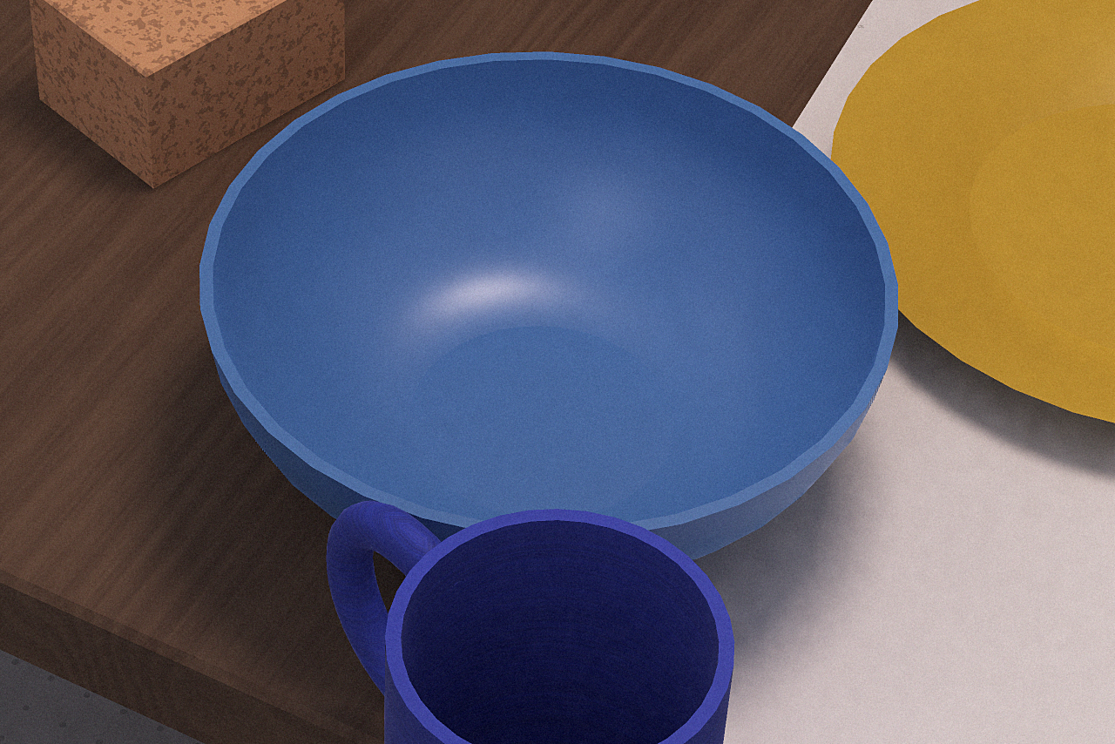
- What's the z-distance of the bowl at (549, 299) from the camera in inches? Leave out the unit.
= 29.3
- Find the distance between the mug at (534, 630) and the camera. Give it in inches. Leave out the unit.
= 24.4
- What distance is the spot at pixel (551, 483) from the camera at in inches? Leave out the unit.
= 27.6
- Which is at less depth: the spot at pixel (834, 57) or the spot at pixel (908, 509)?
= spot at pixel (908, 509)
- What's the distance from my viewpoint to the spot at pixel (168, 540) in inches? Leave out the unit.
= 27.2
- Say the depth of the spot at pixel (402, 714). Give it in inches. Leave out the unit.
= 22.3
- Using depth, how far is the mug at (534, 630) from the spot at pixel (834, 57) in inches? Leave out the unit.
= 10.2
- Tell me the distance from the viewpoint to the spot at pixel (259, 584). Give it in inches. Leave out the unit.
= 26.9
